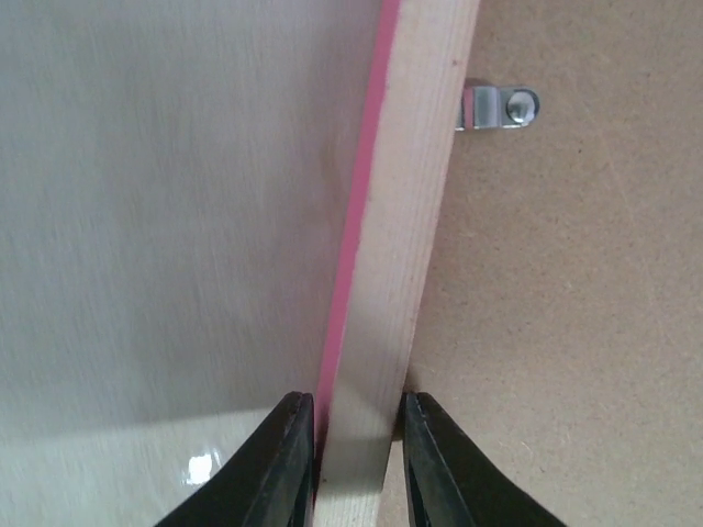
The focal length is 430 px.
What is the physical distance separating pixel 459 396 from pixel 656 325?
2.02 inches

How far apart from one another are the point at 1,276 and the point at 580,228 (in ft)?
0.411

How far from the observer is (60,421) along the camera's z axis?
95mm

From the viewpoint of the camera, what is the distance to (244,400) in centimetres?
10.1

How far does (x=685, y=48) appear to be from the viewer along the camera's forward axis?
0.094 metres

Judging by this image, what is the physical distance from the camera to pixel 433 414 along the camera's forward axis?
7.8 cm

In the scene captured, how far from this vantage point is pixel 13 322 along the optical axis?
3.52 inches

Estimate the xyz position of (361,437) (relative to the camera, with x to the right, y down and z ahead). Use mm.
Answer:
(2, 34, 84)

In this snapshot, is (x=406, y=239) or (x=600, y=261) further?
(x=600, y=261)

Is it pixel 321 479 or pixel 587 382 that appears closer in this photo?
pixel 321 479

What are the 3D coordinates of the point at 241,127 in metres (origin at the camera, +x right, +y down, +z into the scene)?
(-0.023, -0.028, 0.089)

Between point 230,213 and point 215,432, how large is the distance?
0.171ft

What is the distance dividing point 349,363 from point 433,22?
0.063m

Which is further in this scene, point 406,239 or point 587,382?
point 587,382

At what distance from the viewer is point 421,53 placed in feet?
0.242

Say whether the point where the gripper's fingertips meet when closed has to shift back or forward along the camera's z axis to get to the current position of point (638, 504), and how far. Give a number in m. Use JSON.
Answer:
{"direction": "forward", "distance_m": 0.018}

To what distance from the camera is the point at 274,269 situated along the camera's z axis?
0.096 m

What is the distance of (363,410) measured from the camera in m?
0.083

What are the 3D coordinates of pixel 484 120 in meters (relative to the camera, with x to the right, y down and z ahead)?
(0.027, -0.030, 0.088)

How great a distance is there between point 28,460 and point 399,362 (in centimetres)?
8.7

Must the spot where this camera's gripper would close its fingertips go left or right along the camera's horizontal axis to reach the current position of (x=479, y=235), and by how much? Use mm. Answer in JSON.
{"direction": "right", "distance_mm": 27}

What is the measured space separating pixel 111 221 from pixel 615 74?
11.2 cm

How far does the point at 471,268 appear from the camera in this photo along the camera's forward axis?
9.7 centimetres

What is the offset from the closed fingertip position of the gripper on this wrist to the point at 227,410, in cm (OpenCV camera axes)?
(-3.1, 0.1, 0.6)

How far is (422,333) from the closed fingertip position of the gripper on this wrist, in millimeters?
23
